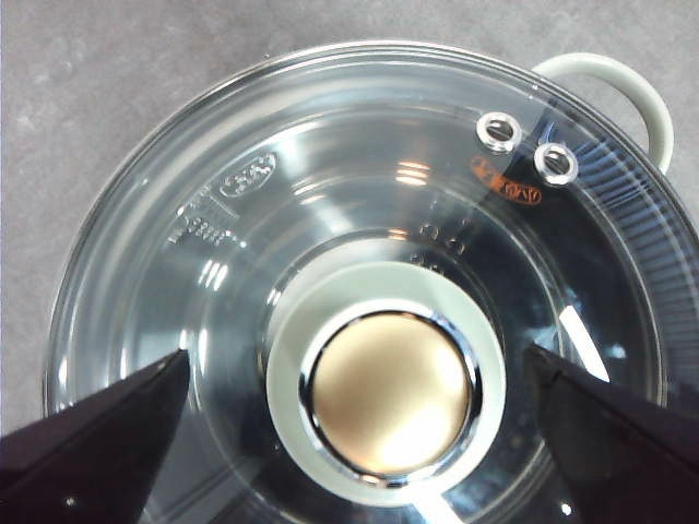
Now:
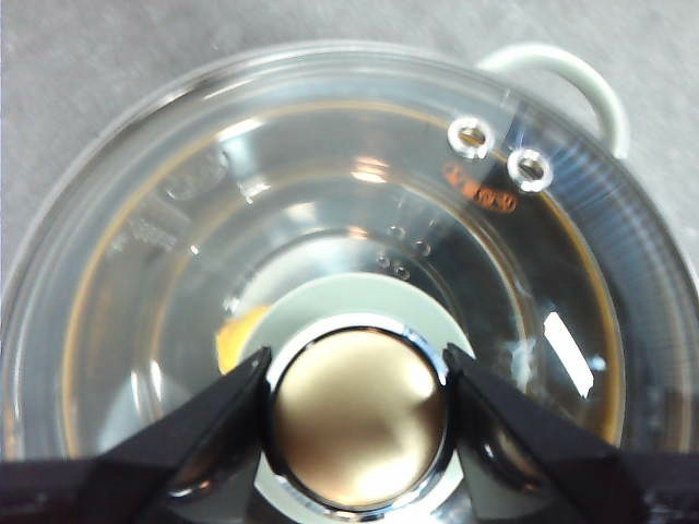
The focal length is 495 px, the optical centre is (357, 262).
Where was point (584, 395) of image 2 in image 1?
hidden
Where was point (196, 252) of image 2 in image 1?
[243, 247]
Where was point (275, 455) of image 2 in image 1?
moved
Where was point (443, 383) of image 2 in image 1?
moved
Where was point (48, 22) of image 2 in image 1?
[114, 31]
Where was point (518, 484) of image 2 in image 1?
on the gripper
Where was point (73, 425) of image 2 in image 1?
hidden
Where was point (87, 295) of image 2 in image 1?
[142, 283]
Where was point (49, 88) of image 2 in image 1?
[113, 93]
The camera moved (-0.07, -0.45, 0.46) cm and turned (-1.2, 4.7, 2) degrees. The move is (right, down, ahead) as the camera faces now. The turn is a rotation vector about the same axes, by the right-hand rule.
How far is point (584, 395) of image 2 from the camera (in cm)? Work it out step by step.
In image 1: hidden, so can't triangulate
Depth by eye ≈ 20.1 cm
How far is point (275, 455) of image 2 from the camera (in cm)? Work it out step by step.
In image 1: it moved, so can't triangulate
Depth by eye ≈ 10.6 cm
